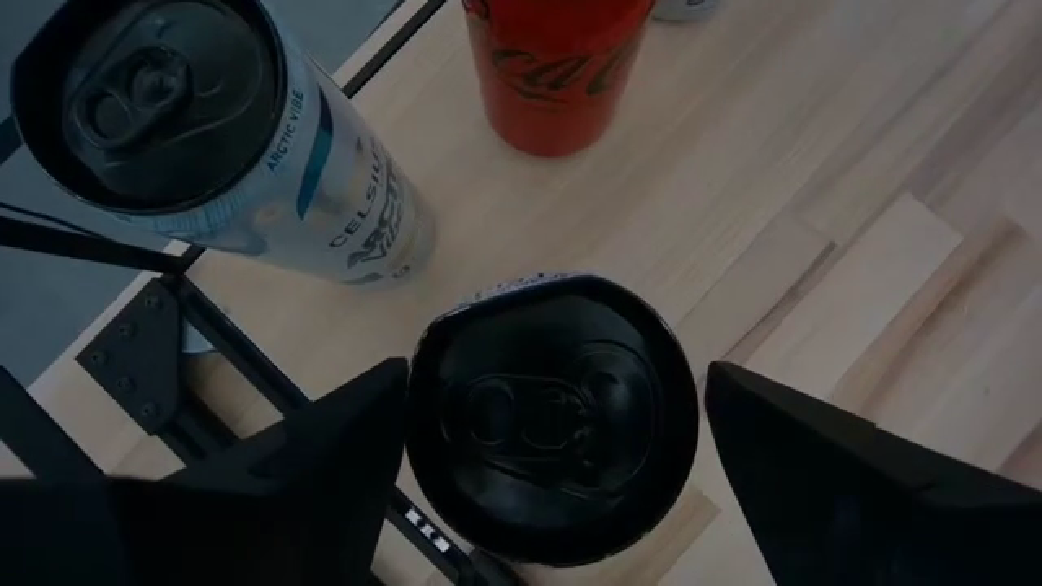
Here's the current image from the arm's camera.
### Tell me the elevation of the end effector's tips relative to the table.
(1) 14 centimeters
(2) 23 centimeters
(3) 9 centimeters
1

